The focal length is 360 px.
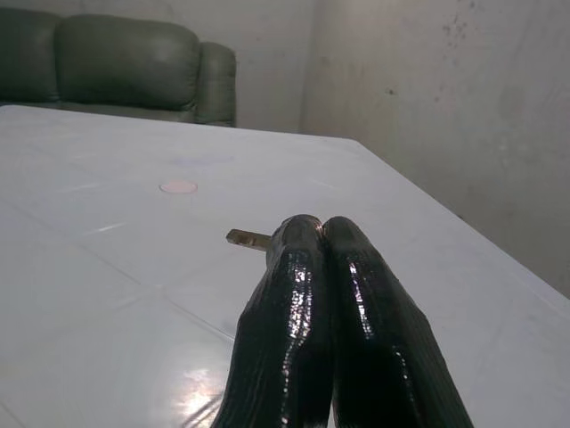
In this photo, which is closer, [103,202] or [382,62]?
[103,202]

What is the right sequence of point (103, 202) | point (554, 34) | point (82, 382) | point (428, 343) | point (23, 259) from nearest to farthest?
point (428, 343), point (82, 382), point (23, 259), point (103, 202), point (554, 34)

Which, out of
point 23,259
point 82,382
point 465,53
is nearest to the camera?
point 82,382

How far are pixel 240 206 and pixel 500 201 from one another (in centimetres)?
43.7

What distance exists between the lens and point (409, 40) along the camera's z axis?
0.878 metres

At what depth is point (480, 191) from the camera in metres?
0.646

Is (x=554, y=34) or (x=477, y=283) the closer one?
(x=477, y=283)

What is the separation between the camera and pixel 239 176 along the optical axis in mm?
560

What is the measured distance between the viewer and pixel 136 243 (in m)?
0.353

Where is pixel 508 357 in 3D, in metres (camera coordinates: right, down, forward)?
(0.169, 0.111, 0.274)

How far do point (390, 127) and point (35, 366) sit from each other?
2.904 feet

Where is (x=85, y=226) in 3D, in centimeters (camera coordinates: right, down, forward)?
(-20.2, 1.7, 36.9)

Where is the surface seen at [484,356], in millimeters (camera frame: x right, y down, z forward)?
(151, 110, 272)

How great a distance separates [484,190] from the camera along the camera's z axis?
0.636m

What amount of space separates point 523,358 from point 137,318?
29.1 centimetres

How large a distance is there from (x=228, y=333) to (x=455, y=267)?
259 millimetres

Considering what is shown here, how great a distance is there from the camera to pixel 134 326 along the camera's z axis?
0.840 ft

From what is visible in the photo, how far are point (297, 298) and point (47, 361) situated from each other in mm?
228

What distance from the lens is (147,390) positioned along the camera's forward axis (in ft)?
0.699

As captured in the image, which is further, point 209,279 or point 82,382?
point 209,279

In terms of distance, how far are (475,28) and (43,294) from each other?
2.580 feet

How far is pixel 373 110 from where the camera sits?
3.351 feet

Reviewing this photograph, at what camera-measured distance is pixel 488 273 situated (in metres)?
0.389
